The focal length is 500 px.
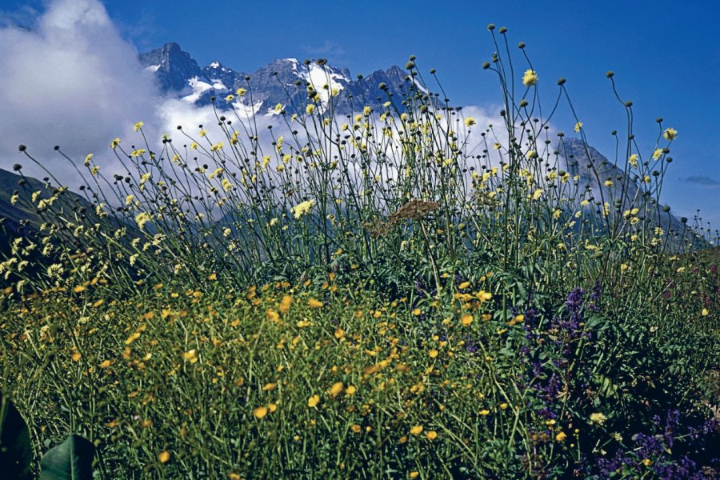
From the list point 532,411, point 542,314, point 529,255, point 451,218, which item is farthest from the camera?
point 451,218

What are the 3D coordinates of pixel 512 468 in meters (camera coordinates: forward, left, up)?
(2.34, -0.72, -1.08)

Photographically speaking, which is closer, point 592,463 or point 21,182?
point 592,463

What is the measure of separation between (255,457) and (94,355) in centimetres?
123

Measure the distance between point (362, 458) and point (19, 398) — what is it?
211 centimetres

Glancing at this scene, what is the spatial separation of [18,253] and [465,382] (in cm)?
513

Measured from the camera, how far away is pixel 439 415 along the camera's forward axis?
233 centimetres

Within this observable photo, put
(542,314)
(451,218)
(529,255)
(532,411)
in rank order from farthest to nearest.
(451,218), (529,255), (542,314), (532,411)

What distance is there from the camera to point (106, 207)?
238 inches

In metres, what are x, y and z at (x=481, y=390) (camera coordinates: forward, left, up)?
(2.61, -0.63, -0.79)

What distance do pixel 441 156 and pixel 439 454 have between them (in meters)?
2.58

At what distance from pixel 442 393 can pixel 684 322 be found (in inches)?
161

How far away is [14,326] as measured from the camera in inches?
199

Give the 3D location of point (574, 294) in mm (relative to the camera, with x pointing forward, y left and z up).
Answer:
(3184, -1368, -350)

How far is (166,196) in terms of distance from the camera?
5395 millimetres

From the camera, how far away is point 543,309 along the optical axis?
11.1ft

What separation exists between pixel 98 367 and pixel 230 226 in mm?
3061

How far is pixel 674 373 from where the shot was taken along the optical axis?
394cm

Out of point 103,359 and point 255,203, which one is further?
point 255,203

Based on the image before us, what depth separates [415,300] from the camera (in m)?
4.01

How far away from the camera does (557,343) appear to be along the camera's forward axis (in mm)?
3076

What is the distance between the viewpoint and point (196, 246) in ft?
18.3
